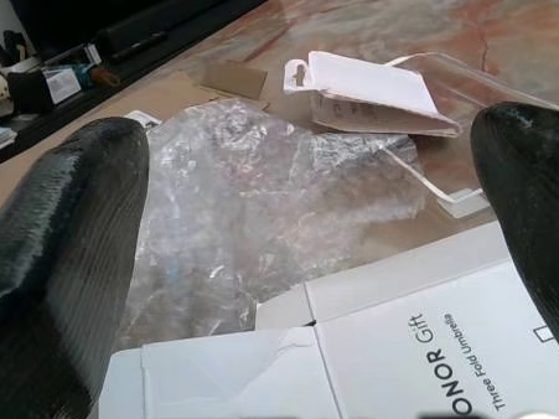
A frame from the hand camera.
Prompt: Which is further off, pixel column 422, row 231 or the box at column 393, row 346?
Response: pixel column 422, row 231

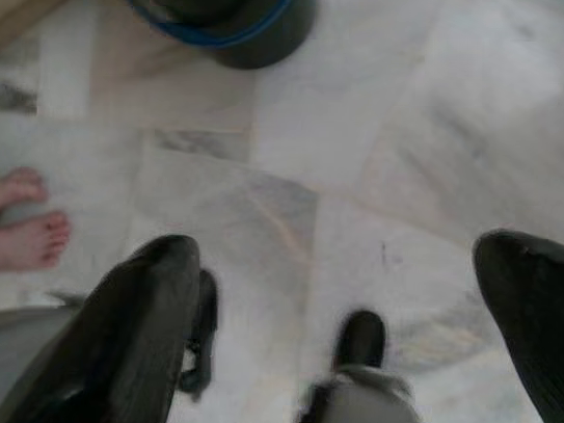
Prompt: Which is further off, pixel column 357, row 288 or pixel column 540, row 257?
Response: pixel column 357, row 288

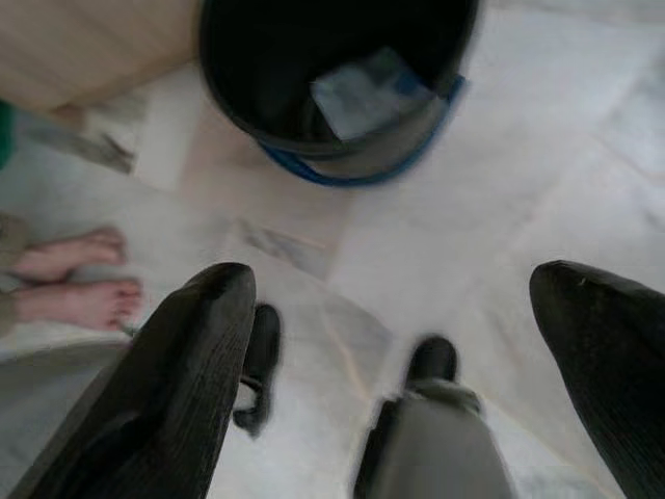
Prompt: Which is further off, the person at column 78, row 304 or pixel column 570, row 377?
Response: the person at column 78, row 304

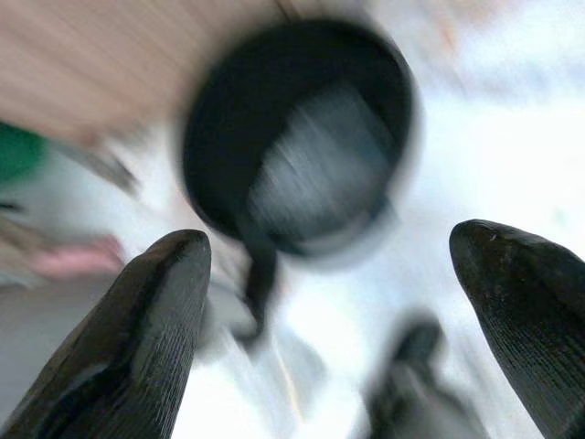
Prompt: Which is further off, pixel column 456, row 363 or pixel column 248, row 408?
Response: pixel column 248, row 408

